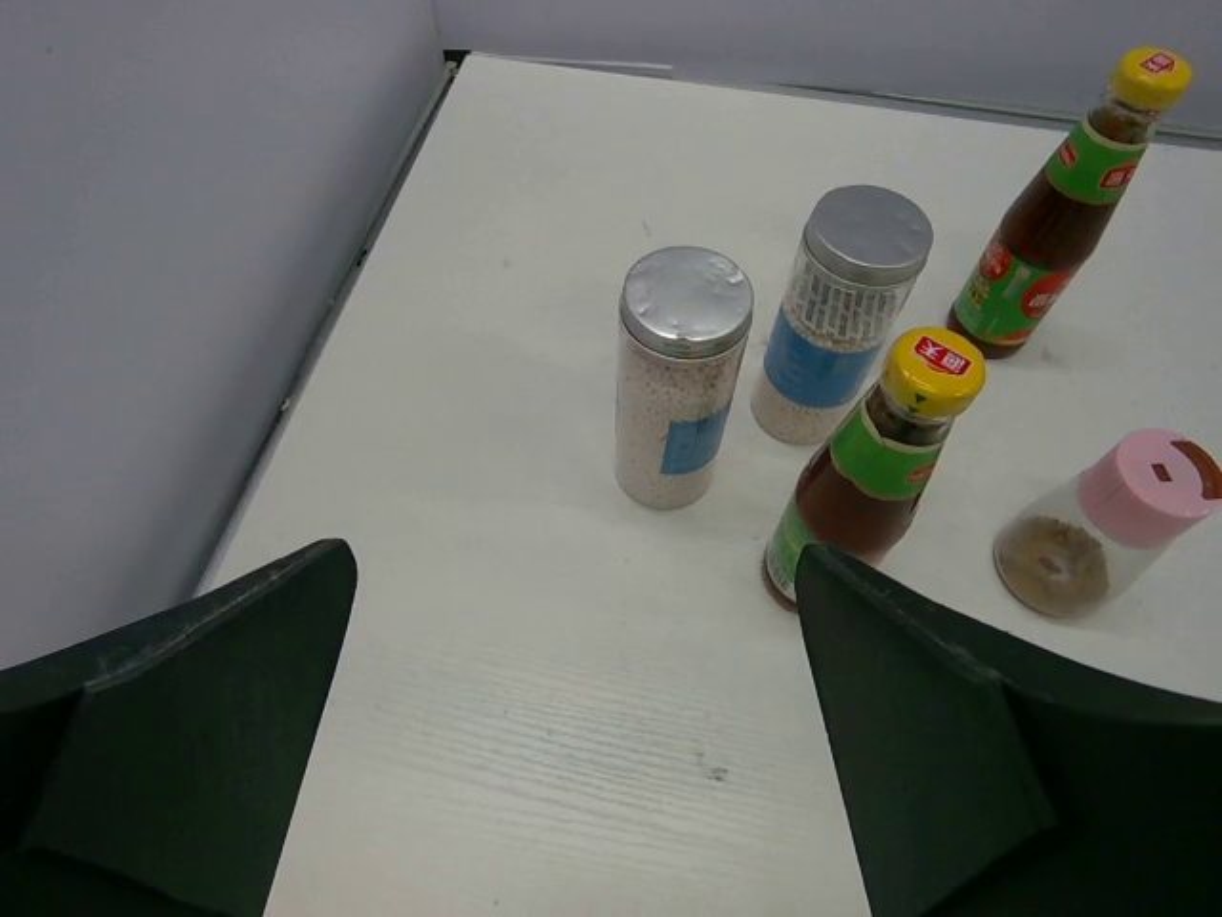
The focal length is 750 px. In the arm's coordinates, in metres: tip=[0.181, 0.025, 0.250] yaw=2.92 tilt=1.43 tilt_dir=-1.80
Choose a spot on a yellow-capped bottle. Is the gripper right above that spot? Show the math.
Yellow-capped bottle: at (1051, 230)
Going straight down, the gripper lands at: (590, 772)
Offset right in the image ≈ 0.252 m
Offset up in the image ≈ 0.263 m
Image right, in the arm's axes = (cos(yaw), sin(yaw)) = (cos(2.92), sin(2.92)) = (-0.976, 0.220)
Image up, in the arm's axes = (-sin(yaw), cos(yaw)) = (-0.220, -0.976)
Move = offset right × image right + offset up × image up = 0.252 × (-0.976, 0.220) + 0.263 × (-0.220, -0.976) = (-0.304, -0.201) m
Goal = tip + move = (0.181, 0.025) + (-0.304, -0.201) = (-0.123, -0.176) m
Length of the move = √((-0.304)² + (-0.201)²) = 0.364 m
Lined up (within 0.02 m)? 0.364 ≥ 0.02, so no
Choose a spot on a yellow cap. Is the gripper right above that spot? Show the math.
Yellow cap: at (1152, 77)
Going straight down, the gripper lands at: (590, 772)
Offset right in the image ≈ 0.258 m
Offset up in the image ≈ 0.269 m
Image right, in the arm's axes = (cos(yaw), sin(yaw)) = (cos(2.92), sin(2.92)) = (-0.976, 0.220)
Image up, in the arm's axes = (-sin(yaw), cos(yaw)) = (-0.220, -0.976)
Move = offset right × image right + offset up × image up = 0.258 × (-0.976, 0.220) + 0.269 × (-0.220, -0.976) = (-0.311, -0.206) m
Goal = tip + move = (0.181, 0.025) + (-0.311, -0.206) = (-0.130, -0.181) m
Length of the move = √((-0.311)² + (-0.206)²) = 0.373 m
Lined up (within 0.02 m)? 0.373 ≥ 0.02, so no
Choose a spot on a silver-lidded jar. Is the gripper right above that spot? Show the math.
Silver-lidded jar: at (684, 304)
Going straight down, the gripper lands at: (590, 772)
Offset right in the image ≈ 0.040 m
Offset up in the image ≈ 0.160 m
Image right, in the arm's axes = (cos(yaw), sin(yaw)) = (cos(2.92), sin(2.92)) = (-0.976, 0.220)
Image up, in the arm's axes = (-sin(yaw), cos(yaw)) = (-0.220, -0.976)
Move = offset right × image right + offset up × image up = 0.040 × (-0.976, 0.220) + 0.160 × (-0.220, -0.976) = (-0.074, -0.147) m
Goal = tip + move = (0.181, 0.025) + (-0.074, -0.147) = (0.107, -0.122) m
Length of the move = √((-0.074)² + (-0.147)²) = 0.165 m
Lined up (within 0.02 m)? 0.165 ≥ 0.02, so no
